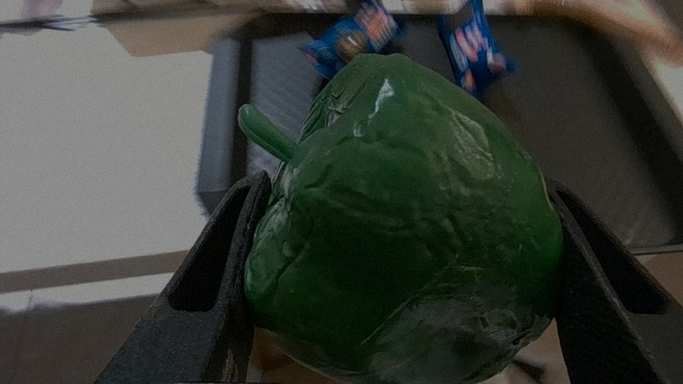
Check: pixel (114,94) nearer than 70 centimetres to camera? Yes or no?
Yes.
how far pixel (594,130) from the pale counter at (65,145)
~51 centimetres.
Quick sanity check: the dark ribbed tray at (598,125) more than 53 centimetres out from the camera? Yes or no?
No.
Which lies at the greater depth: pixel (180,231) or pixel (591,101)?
Pixel (591,101).
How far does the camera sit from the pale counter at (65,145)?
~39 centimetres.
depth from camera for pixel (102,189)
~37 centimetres.
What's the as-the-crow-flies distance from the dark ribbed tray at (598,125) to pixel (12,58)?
~60 centimetres.
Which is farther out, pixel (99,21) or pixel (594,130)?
Pixel (99,21).
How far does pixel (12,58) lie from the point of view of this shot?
~44 centimetres.
